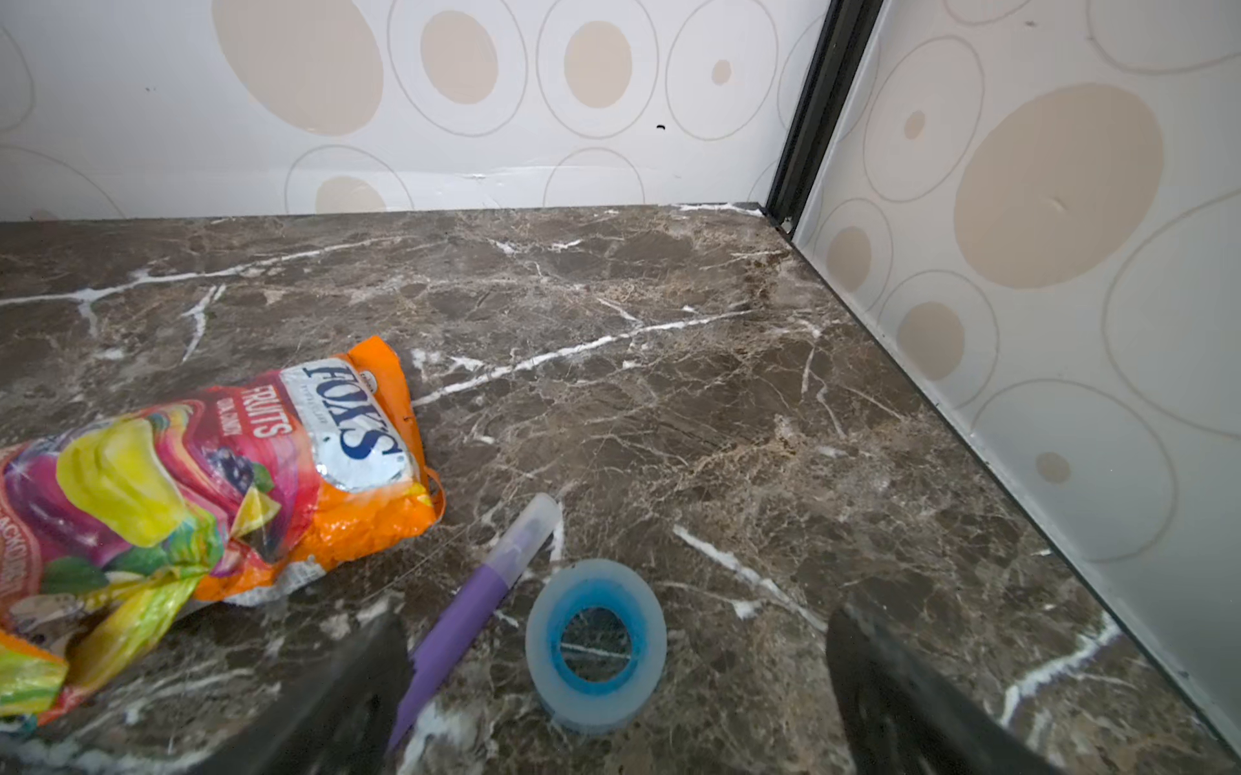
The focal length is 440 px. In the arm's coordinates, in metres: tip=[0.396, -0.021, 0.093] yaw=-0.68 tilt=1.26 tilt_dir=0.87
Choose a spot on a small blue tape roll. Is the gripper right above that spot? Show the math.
Small blue tape roll: pixel (596, 701)
Where the gripper would land: (606, 705)
Offset right in the picture: about -0.003 m
Offset up in the picture: about 0.001 m
Picture right, in the arm's axes = (cos(yaw), sin(yaw)) = (cos(-0.68), sin(-0.68)) = (0.778, -0.629)
Picture up, in the arm's axes = (-sin(yaw), cos(yaw)) = (0.629, 0.778)
Move = offset right * picture right + offset up * picture up = -0.003 * (0.778, -0.629) + 0.001 * (0.629, 0.778) = (-0.002, 0.003) m
Target = tip + move = (0.396, -0.021) + (-0.002, 0.003) = (0.394, -0.018) m
Length of the move = sqrt((-0.002)^2 + 0.003^2) = 0.004 m
Lined up (within 0.02 m)? 0.004 < 0.02, so yes
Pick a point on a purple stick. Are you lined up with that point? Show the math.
Purple stick: pixel (468, 604)
Where the gripper would land: (606, 705)
Offset right in the picture: about -0.052 m
Offset up in the picture: about 0.030 m
Picture right, in the arm's axes = (cos(yaw), sin(yaw)) = (cos(-0.68), sin(-0.68)) = (0.778, -0.629)
Picture up, in the arm's axes = (-sin(yaw), cos(yaw)) = (0.629, 0.778)
Move = offset right * picture right + offset up * picture up = -0.052 * (0.778, -0.629) + 0.030 * (0.629, 0.778) = (-0.022, 0.056) m
Target = tip + move = (0.396, -0.021) + (-0.022, 0.056) = (0.374, 0.035) m
Length of the move = sqrt((-0.022)^2 + 0.056^2) = 0.060 m
Lined up (within 0.02 m)? 0.060 >= 0.02, so no
